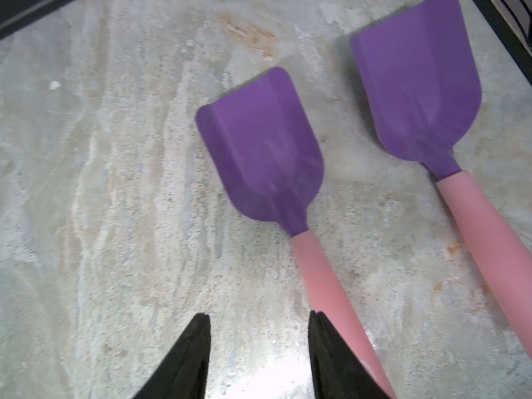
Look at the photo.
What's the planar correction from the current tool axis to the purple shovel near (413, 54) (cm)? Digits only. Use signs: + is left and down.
-10.1, -10.1
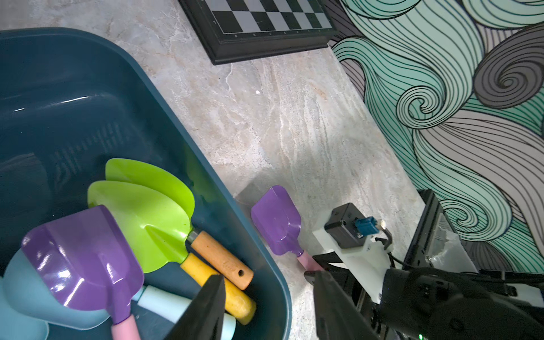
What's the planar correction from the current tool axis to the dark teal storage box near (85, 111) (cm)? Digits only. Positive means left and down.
20.7, -4.8
